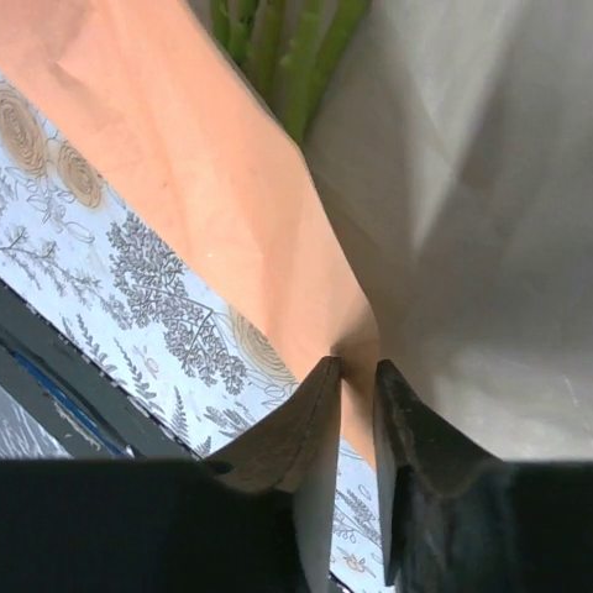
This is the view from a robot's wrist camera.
Question: Would a 5 centimeters advance of the TCP along its approach vector fall short of the paper located at [116, 64]?
Answer: yes

Question: What's the horizontal offset of the paper located at [116, 64] from the tool tip in this view?
Answer: For the paper located at [116, 64]: 7.3 centimeters to the left.

